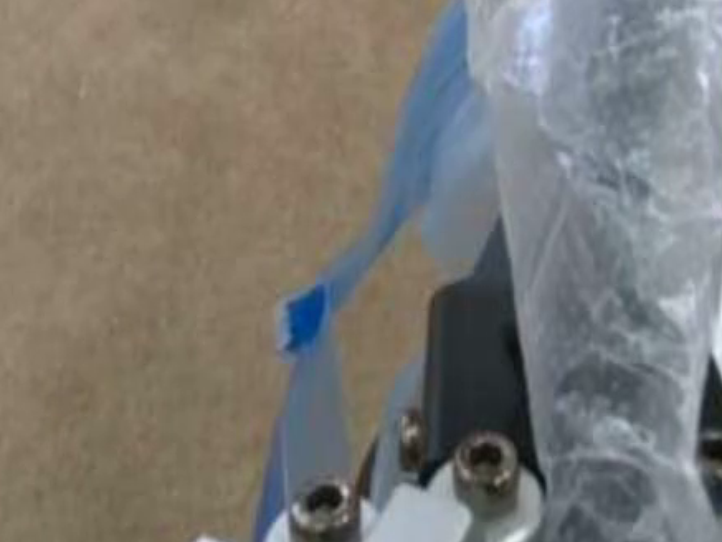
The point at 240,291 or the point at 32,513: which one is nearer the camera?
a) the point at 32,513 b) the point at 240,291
a
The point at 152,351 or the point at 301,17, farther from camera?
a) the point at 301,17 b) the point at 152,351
a
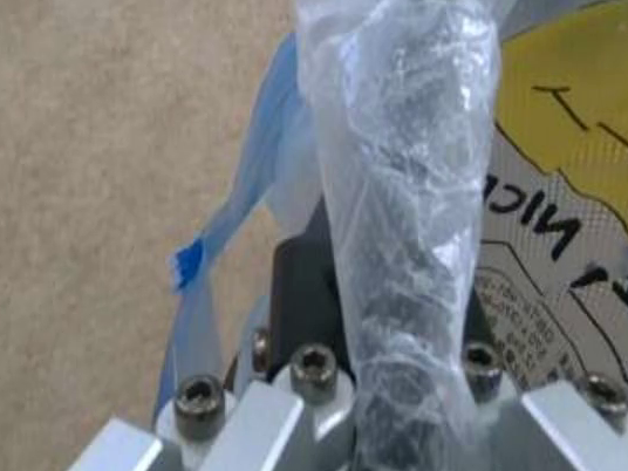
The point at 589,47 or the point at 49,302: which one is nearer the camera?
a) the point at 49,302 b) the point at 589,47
b
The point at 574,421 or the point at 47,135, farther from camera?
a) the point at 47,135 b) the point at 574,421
a
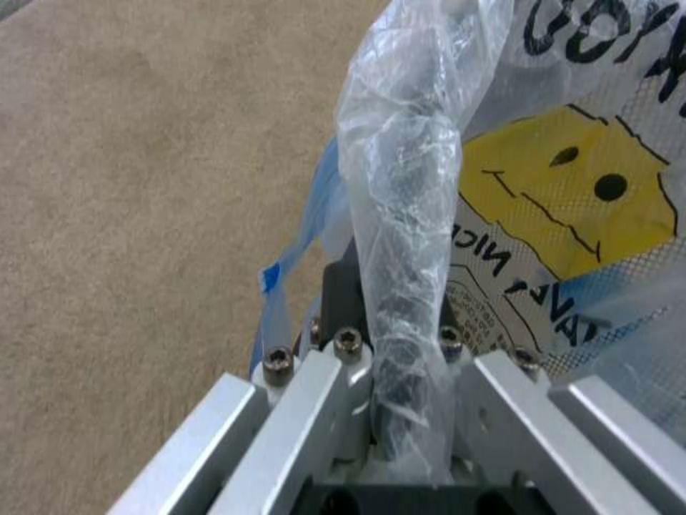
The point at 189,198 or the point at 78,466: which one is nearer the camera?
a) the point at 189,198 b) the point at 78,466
b
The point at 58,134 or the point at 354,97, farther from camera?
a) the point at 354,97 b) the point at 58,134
b
